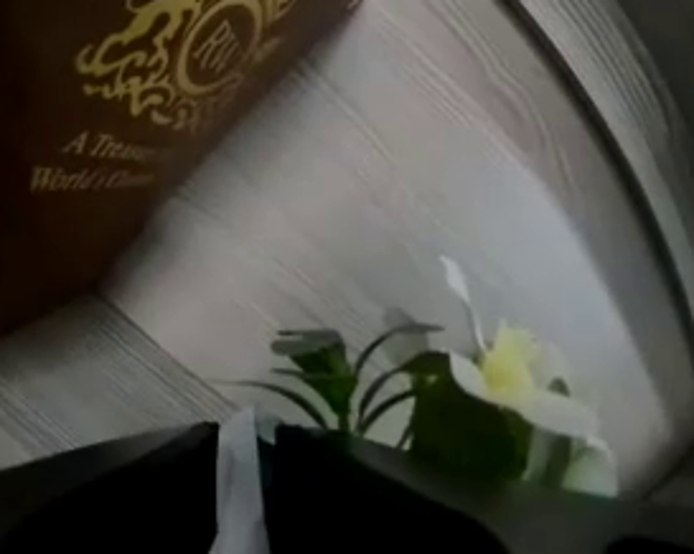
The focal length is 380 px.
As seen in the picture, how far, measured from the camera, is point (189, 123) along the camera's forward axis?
120 mm

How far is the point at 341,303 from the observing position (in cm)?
22.2

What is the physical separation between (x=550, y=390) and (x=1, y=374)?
31.0 centimetres

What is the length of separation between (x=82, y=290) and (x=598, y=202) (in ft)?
1.011

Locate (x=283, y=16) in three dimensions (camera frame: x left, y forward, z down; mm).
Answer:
(17, 110, -87)

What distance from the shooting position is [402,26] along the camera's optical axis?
175 mm

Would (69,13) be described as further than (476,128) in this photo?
No

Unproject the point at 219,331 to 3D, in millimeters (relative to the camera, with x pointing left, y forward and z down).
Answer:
(72, 213, 33)

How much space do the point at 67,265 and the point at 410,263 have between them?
17.4 centimetres

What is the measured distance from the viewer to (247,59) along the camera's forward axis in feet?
0.383

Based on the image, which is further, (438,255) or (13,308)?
(438,255)

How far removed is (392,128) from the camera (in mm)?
193

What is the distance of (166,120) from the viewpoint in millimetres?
102

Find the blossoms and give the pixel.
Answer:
(509, 372)

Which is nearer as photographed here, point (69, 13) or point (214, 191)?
point (69, 13)

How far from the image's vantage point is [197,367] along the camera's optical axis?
0.715 feet

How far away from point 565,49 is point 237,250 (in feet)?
0.691

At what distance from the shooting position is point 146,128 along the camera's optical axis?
0.309ft
